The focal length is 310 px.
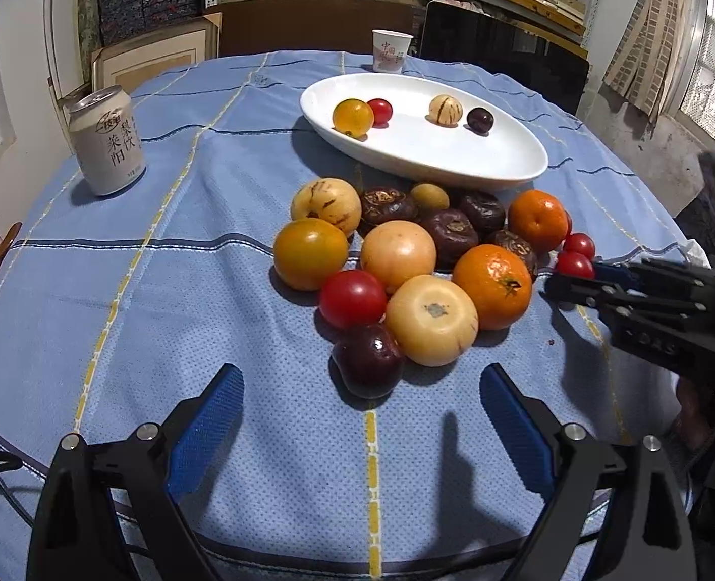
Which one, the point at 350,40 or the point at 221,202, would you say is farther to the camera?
the point at 350,40

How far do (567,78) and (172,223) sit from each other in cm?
188.1

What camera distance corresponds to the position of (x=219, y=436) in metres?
0.09

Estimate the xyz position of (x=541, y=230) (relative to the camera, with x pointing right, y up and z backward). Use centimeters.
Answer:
(12.7, 4.1, -18.5)

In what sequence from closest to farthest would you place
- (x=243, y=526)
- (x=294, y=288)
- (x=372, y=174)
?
(x=243, y=526), (x=294, y=288), (x=372, y=174)

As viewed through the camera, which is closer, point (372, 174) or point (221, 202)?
point (221, 202)

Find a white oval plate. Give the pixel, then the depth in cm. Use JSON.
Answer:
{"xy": [466, 163], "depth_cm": 26.3}

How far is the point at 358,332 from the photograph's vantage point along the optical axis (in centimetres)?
13.1

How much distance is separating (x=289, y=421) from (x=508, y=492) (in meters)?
0.11

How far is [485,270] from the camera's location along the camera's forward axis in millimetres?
146

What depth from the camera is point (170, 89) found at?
1.203 ft

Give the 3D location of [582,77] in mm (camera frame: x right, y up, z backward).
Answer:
(1234, 1161, -1057)

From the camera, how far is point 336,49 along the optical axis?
103.0cm

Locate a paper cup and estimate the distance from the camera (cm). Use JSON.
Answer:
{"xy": [391, 51], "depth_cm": 42.2}

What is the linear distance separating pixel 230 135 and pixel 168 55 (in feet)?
3.92

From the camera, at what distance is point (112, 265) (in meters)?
0.16

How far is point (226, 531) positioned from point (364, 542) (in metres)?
0.06

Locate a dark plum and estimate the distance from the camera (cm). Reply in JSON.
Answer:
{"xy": [368, 360], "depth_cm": 12.4}

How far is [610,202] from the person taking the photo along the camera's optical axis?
29.2 cm

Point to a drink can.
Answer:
(107, 141)

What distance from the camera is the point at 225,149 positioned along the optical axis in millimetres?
245
